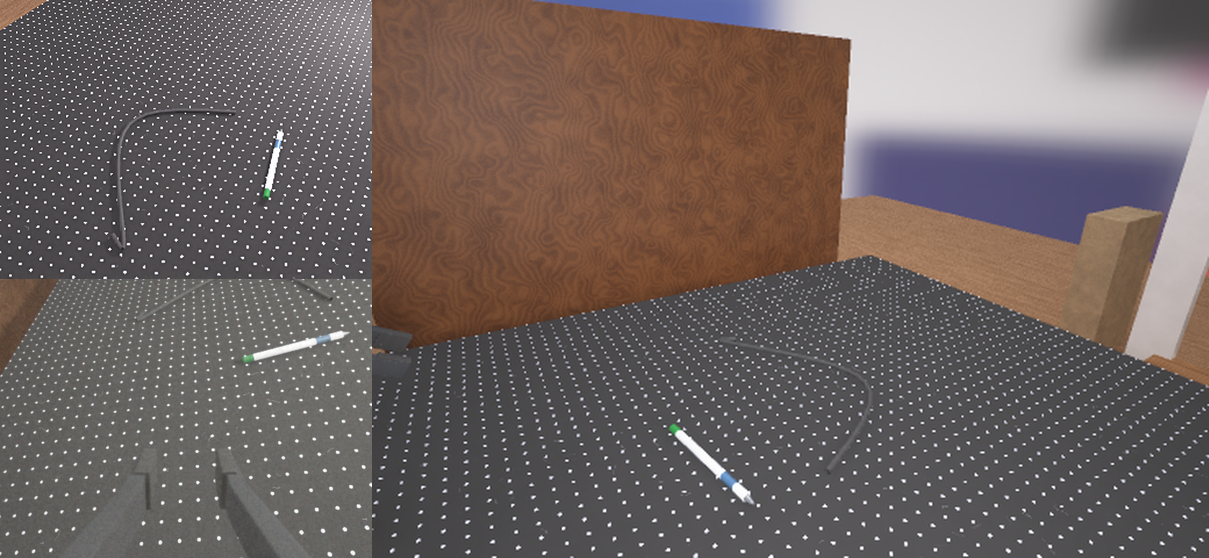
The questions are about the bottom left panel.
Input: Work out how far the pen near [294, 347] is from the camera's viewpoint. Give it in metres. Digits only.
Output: 0.345
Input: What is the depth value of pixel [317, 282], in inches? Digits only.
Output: 16.9
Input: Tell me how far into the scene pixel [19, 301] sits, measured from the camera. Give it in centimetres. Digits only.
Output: 69.6
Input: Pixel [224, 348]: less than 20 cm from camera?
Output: No
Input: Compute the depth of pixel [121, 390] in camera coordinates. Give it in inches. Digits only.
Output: 14.6
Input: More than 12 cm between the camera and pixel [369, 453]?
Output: Yes
